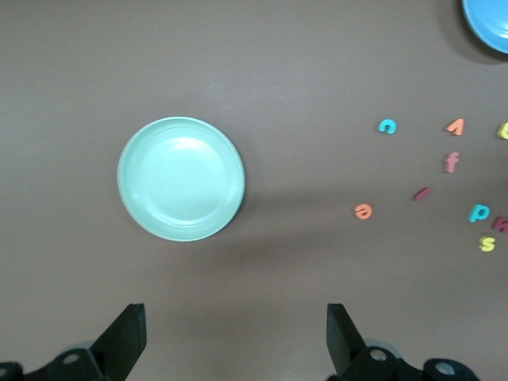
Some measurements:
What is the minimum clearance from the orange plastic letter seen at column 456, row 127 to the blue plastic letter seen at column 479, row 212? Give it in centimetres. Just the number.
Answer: 12
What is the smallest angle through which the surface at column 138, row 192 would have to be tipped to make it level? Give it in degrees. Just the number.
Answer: 29
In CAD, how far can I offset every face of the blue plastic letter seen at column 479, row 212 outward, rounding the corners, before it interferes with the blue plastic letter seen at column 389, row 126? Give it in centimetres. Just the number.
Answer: 19
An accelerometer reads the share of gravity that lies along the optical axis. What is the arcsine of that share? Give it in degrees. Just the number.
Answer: 81
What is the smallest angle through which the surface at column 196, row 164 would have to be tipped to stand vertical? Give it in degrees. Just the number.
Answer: 90
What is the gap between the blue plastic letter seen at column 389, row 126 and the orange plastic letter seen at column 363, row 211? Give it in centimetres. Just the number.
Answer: 12
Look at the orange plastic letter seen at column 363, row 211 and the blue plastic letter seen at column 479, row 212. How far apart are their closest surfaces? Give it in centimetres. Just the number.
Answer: 16
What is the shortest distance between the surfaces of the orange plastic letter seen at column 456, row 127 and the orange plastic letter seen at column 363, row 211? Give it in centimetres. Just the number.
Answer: 17
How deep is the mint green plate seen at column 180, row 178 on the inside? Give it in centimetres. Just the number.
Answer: 2
